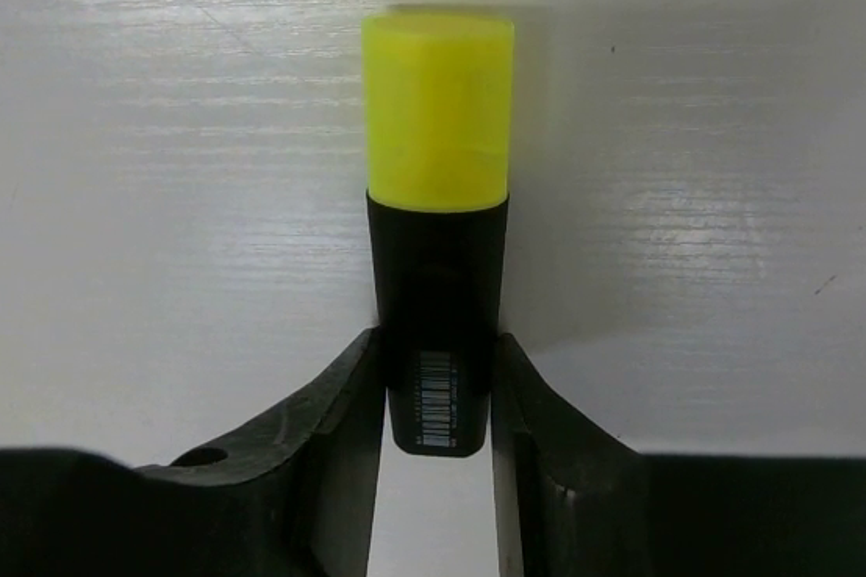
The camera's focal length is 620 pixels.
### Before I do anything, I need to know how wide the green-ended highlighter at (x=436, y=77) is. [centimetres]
The green-ended highlighter at (x=436, y=77) measures 2.6 cm across.

